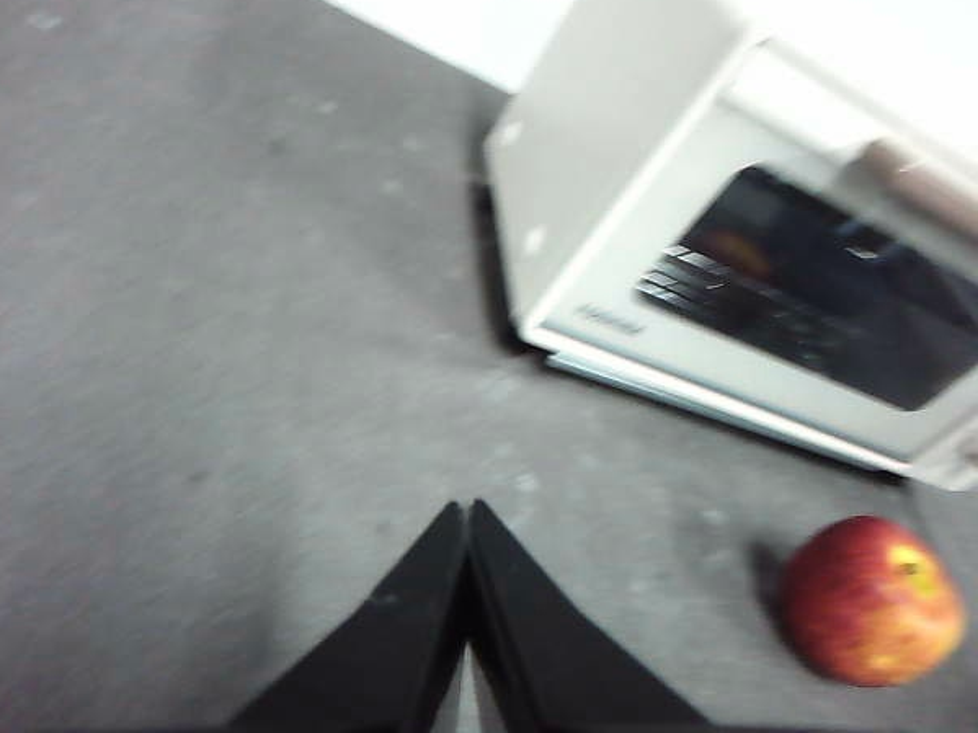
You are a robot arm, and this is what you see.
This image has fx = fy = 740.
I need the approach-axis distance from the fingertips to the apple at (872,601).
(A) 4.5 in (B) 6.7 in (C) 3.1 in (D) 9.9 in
(B) 6.7 in
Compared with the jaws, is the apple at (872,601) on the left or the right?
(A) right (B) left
(A) right
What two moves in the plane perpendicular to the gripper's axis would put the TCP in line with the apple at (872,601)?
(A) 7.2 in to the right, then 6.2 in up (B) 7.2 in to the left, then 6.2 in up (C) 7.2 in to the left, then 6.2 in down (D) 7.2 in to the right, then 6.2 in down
(D) 7.2 in to the right, then 6.2 in down
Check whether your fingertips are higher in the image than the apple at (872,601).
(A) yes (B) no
(A) yes
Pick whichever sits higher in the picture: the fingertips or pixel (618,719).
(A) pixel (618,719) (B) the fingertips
(B) the fingertips
